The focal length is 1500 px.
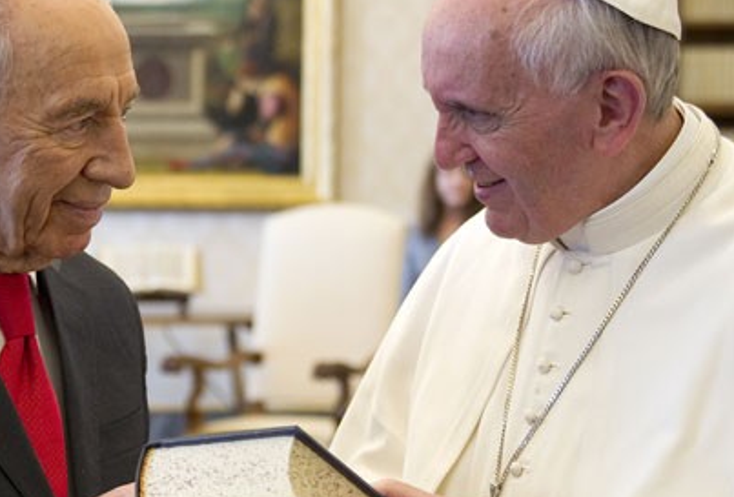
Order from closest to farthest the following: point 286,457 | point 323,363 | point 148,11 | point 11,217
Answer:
point 286,457, point 11,217, point 323,363, point 148,11

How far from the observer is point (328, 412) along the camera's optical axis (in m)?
6.59

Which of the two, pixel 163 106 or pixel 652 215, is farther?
pixel 163 106

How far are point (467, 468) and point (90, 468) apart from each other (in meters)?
0.54

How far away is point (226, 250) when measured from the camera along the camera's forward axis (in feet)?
31.5

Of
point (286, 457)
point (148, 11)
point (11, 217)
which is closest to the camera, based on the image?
point (286, 457)

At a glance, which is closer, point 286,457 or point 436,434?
point 286,457

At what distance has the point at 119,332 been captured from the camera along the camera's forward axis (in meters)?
2.28

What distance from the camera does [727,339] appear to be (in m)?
1.99

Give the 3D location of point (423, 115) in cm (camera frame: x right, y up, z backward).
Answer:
(36, 85, -962)

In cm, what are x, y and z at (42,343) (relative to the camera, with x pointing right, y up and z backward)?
(-47, -14, -216)

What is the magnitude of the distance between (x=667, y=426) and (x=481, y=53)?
544 millimetres

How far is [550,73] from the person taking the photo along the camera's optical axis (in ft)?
6.42

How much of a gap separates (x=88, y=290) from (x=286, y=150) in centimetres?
731

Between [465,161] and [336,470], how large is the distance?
0.53 m

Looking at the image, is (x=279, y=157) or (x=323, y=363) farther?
(x=279, y=157)

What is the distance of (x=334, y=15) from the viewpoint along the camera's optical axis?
9460mm

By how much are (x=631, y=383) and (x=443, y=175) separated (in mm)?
4718

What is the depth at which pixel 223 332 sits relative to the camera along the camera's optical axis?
31.5ft

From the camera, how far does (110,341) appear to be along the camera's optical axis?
2.25 meters

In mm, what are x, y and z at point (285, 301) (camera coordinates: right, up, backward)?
(-365, -235, -6671)

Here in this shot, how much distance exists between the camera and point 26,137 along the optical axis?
194 centimetres

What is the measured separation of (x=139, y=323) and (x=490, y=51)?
2.51 ft
